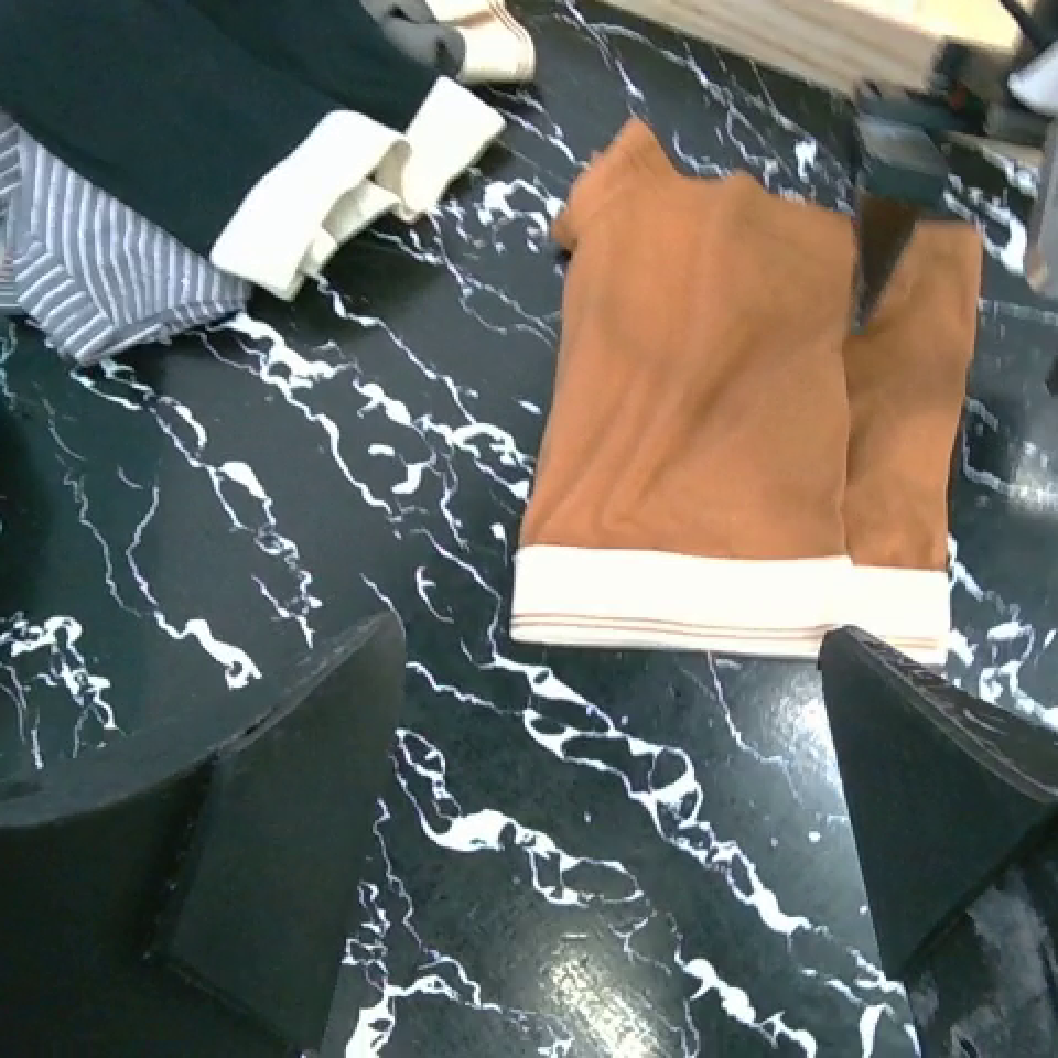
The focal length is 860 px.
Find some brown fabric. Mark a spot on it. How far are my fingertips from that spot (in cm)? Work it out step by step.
Where the fingertips would meet: at (613, 648), depth ≈ 14.9 cm
Brown fabric: at (697, 424), depth ≈ 35.5 cm
Ahead = object depth - fingertip depth = 35.5 - 14.9 = 20.6 cm
Right of the fingertips ≈ 3.2 cm
Down from the fingertips ≈ -6.6 cm
Straight-line distance = √(ahead² + right² + down²) = √(20.6² + 3.2² + (-6.6)²) = 21.9 cm
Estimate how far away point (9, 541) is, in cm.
38.7
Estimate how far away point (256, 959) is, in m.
0.090
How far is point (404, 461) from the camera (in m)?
0.383
